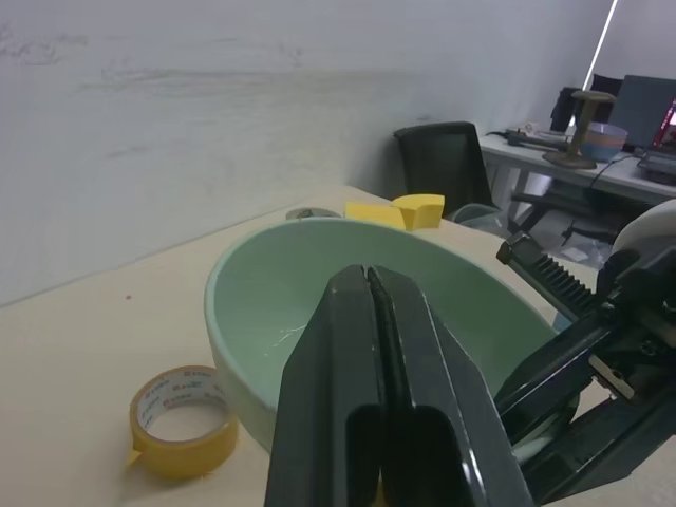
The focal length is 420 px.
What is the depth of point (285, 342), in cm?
19.1
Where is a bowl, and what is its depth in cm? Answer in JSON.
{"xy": [266, 284], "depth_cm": 19.0}
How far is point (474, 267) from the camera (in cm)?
21.6
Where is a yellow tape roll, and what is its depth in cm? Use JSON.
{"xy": [186, 385], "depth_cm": 33.8}
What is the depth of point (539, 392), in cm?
12.0
